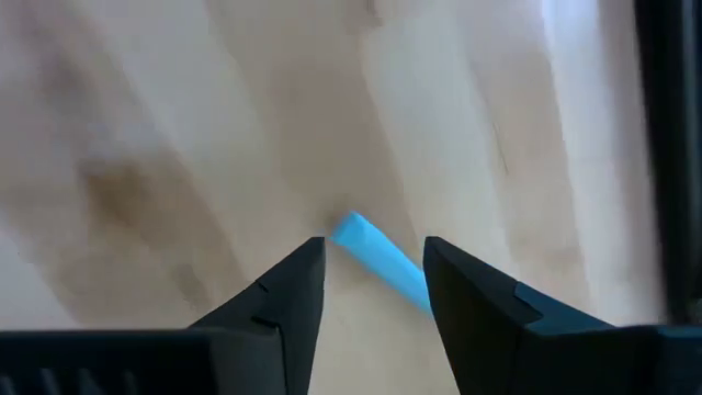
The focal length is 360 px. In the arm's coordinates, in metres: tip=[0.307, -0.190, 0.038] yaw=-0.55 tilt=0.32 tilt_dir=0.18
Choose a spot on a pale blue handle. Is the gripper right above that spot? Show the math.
Pale blue handle: pixel (357, 235)
Where the gripper would land: (350, 225)
Offset right in the image ≈ 0.003 m
Offset up in the image ≈ -0.004 m
Image right, in the arm's axes = (cos(yaw), sin(yaw)) = (cos(-0.55), sin(-0.55)) = (0.853, -0.523)
Image up, in the arm's axes = (-sin(yaw), cos(yaw)) = (0.523, 0.853)
Move = offset right · image right + offset up · image up = 0.003 · (0.853, -0.523) + (-0.004) · (0.523, 0.853) = (0.000, -0.005) m
Target = tip + move = (0.307, -0.190) + (0.000, -0.005) = (0.307, -0.195) m
Length of the move = √(0.000² + (-0.005)²) = 0.005 m
Lined up (within 0.02 m)? 0.005 < 0.02, so yes
